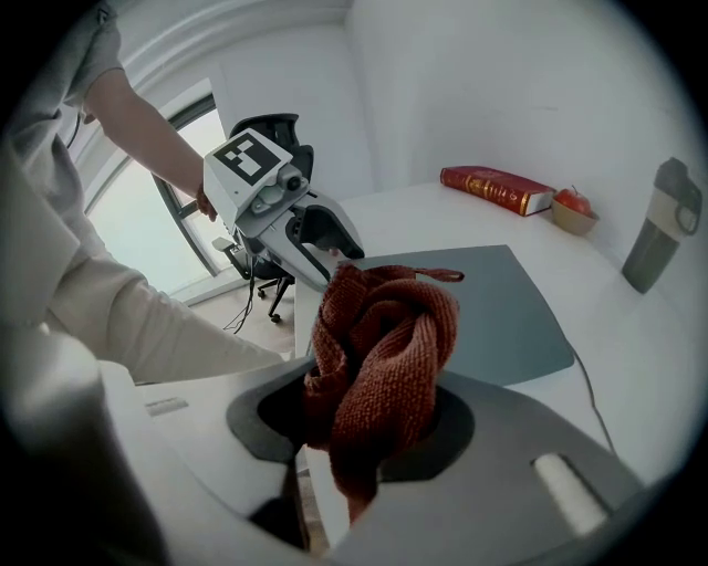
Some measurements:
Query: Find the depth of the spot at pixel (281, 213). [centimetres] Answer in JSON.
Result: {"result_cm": 17.3}
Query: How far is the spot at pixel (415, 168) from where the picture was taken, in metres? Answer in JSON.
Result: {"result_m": 0.776}
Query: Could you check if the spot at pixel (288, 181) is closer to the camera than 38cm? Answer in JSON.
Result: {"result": true}
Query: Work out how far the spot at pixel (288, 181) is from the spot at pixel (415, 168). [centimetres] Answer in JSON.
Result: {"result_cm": 88.2}
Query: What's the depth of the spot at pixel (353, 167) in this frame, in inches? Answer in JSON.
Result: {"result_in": 48.2}
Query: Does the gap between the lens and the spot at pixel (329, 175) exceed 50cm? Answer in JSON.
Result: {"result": true}
